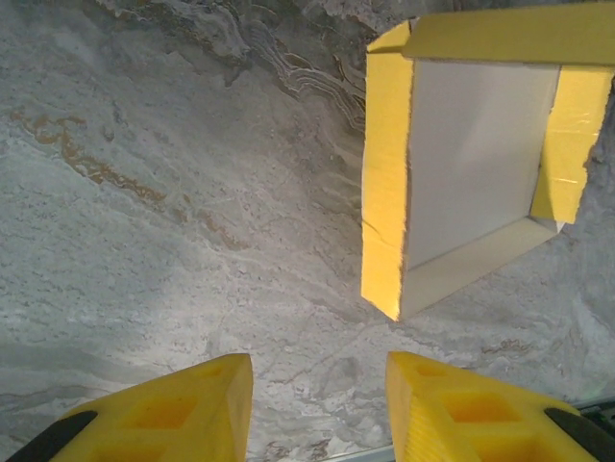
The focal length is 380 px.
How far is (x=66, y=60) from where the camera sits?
0.538 feet

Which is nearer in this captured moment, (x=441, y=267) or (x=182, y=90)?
(x=182, y=90)

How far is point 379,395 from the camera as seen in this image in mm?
298

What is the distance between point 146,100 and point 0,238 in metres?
0.091

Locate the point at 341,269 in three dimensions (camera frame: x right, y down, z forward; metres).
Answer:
(0.020, 0.025, 0.254)

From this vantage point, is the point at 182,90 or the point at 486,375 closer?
the point at 182,90

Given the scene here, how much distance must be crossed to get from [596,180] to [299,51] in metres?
0.320

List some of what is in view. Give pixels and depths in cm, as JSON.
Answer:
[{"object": "box", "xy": [471, 145], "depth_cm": 25.1}]

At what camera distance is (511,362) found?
1.205ft

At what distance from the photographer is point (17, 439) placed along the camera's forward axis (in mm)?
192

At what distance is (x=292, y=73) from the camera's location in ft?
0.683

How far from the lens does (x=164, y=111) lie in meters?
0.186

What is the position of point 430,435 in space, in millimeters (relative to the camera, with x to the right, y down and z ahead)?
(19, 33, 60)

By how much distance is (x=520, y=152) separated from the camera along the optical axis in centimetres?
28.7

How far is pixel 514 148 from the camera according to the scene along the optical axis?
28.1cm

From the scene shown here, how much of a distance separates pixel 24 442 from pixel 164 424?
0.615 feet

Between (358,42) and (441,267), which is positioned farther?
(441,267)

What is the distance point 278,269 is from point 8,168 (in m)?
0.142
